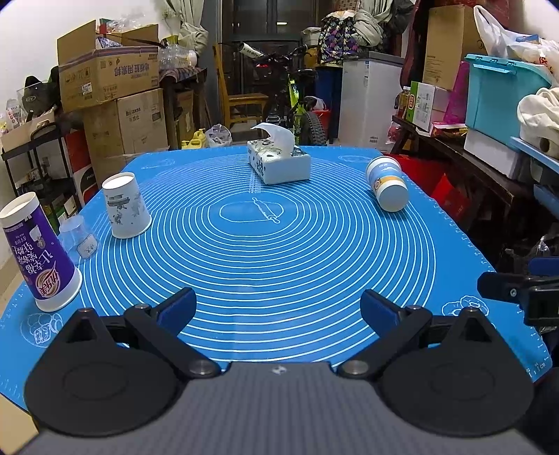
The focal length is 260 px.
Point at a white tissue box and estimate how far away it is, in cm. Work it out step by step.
Pixel: (278, 161)
Edges: (275, 124), (282, 183)
Size in pixels = √((282 − 275)² + (183 − 124)²) = 59 px
Real size ≈ 10.9 cm
Distance = focal length × real size ÷ size in pixels = 260 × 10.9 ÷ 59 = 48.0 cm
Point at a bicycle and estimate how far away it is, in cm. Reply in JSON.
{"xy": [297, 105], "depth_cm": 118.7}
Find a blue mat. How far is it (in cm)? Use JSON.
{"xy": [280, 252], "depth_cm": 30.9}
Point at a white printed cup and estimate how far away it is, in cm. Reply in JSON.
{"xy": [126, 207], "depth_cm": 30.5}
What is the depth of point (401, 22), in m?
1.369
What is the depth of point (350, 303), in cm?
24.3
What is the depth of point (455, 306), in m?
0.229
